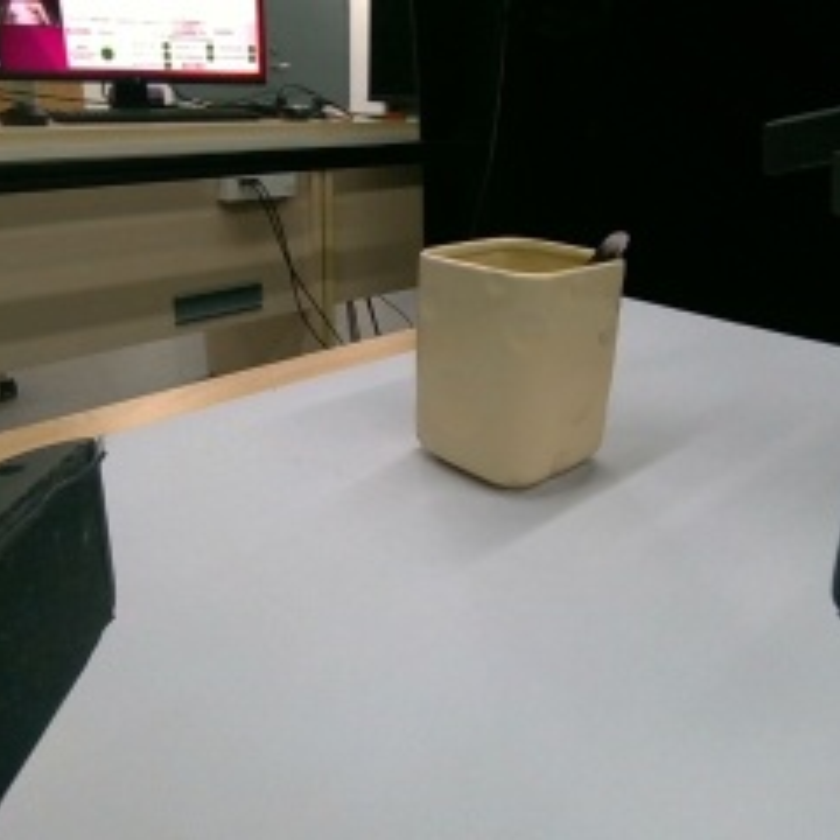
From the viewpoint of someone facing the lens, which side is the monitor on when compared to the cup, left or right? Right
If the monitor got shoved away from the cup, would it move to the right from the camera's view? No
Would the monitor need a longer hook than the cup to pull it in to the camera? Yes
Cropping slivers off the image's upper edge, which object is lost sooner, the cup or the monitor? The monitor
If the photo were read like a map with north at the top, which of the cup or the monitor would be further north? The monitor
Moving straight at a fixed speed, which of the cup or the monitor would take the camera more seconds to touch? The monitor
